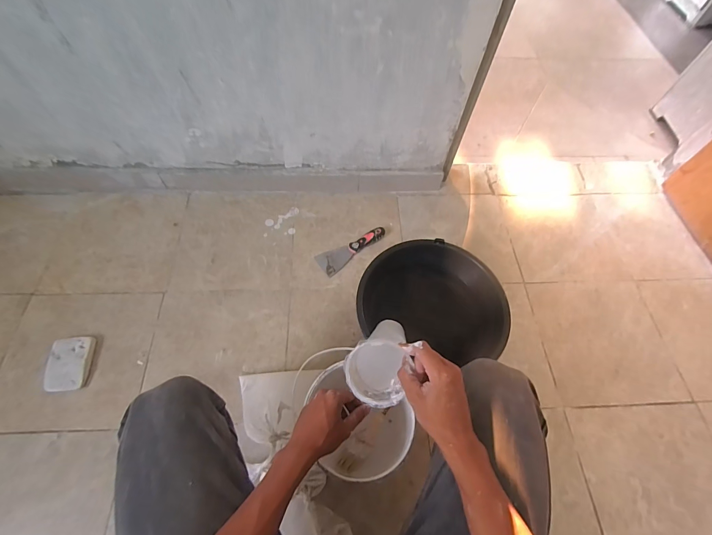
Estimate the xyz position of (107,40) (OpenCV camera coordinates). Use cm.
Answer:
(-44.9, -41.0, 60.9)

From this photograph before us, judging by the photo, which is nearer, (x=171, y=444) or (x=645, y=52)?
(x=171, y=444)

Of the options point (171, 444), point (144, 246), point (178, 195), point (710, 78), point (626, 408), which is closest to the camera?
point (171, 444)

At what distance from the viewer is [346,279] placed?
83.1 cm

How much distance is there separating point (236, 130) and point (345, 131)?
0.829 feet

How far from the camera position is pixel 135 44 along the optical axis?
0.617m

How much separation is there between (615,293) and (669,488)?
0.405 metres

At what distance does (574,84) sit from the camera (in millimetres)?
1336

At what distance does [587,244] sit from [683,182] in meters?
0.357

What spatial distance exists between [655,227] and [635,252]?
0.430 ft

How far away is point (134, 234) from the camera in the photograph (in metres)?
0.826

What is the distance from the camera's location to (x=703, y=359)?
0.752m

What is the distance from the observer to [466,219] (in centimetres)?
92.9

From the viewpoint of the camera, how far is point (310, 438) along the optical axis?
1.448 ft

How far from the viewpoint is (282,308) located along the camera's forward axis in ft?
2.587

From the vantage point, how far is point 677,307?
32.15 inches

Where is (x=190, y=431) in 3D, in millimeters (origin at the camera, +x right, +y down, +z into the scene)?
(-204, 202, 415)

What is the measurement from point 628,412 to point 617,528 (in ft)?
0.709

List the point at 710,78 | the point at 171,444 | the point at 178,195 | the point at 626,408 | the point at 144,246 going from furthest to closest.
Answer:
the point at 710,78, the point at 178,195, the point at 144,246, the point at 626,408, the point at 171,444

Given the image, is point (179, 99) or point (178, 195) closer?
point (179, 99)

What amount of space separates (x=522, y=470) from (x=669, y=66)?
178.4 centimetres

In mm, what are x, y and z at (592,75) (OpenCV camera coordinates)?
(962, -778, 1370)

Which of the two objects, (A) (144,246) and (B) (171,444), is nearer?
(B) (171,444)
